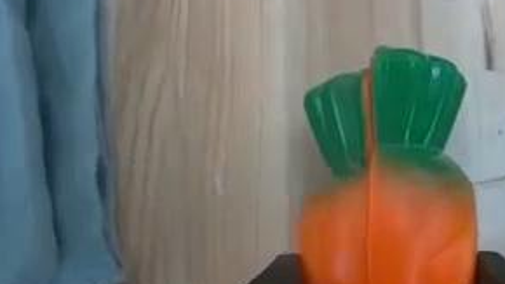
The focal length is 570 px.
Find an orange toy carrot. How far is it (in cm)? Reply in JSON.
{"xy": [390, 227], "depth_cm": 9.5}
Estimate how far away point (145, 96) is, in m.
0.142
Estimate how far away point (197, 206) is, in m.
0.137
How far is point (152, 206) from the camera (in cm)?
13.8
